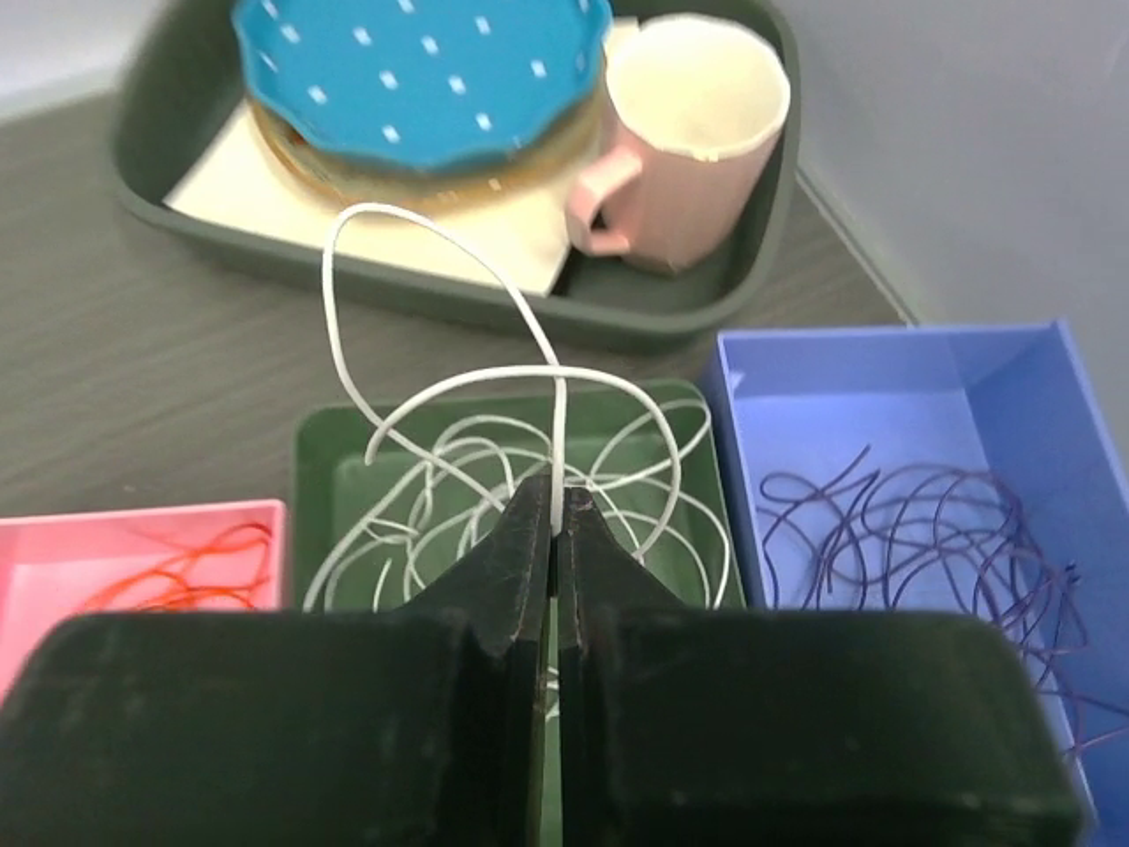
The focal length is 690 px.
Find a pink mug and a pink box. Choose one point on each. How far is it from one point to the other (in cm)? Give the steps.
Pink mug: at (699, 92), depth ≈ 31.0 cm
Pink box: at (67, 565), depth ≈ 32.0 cm
Offset across the image ≈ 36.5 cm
Depth offset = 32.0 - 31.0 = 1.0 cm
Straight-line distance = √(offset across the image² + depth offset²) = √(36.5² + 1.0²) = 36.5 cm
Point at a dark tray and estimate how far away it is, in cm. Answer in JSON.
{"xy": [182, 89], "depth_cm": 38.2}
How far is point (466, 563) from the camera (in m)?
0.099
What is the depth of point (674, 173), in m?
0.307
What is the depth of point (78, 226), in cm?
39.5
